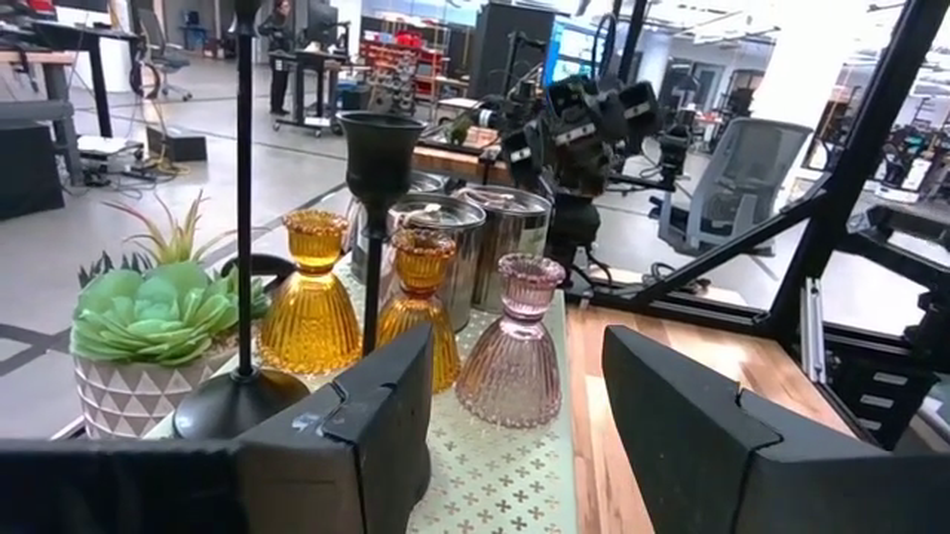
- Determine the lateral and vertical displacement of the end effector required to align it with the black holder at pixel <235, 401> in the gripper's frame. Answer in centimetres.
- left: 13.4 centimeters, then down: 9.0 centimeters
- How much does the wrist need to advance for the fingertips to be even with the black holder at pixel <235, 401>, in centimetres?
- 10.9 centimeters
